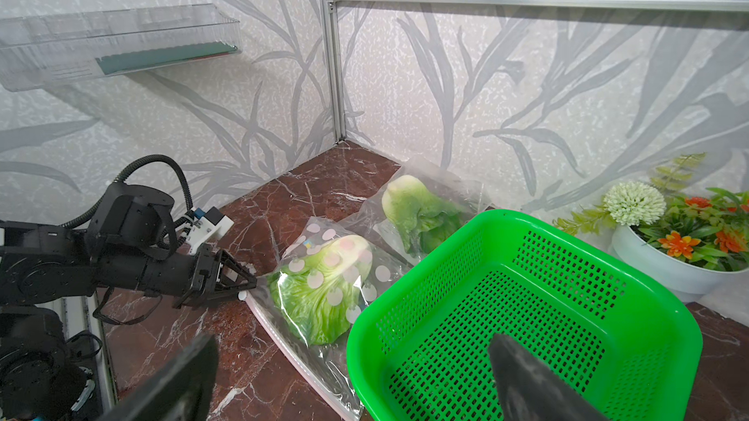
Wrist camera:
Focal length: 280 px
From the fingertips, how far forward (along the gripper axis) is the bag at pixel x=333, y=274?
roughly 25.9 centimetres
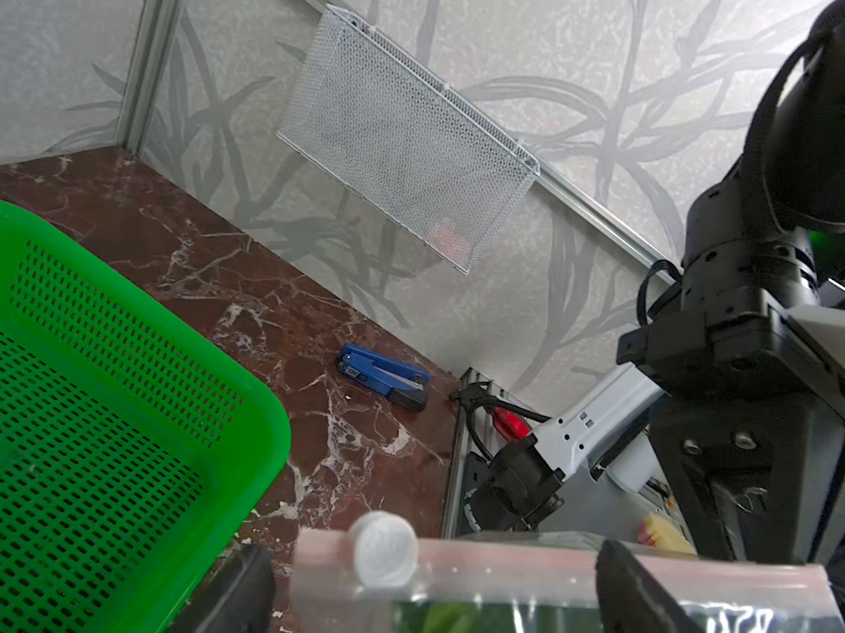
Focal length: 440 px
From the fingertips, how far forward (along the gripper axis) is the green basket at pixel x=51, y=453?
roughly 22.0 centimetres
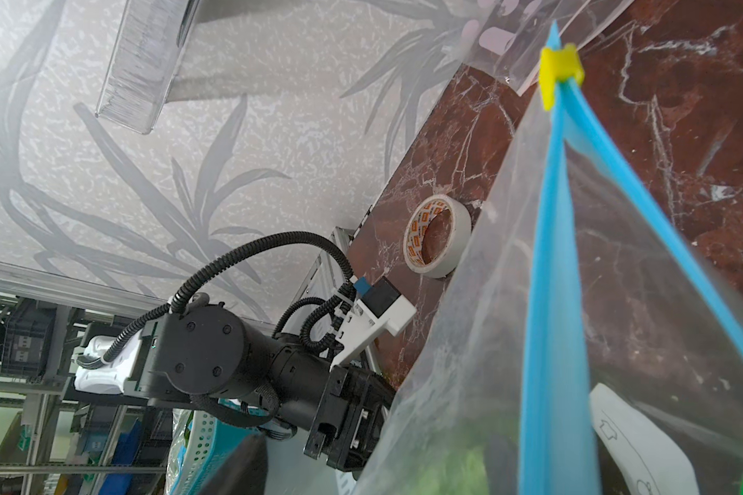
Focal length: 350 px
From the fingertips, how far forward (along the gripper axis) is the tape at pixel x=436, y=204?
roughly 35.1 centimetres
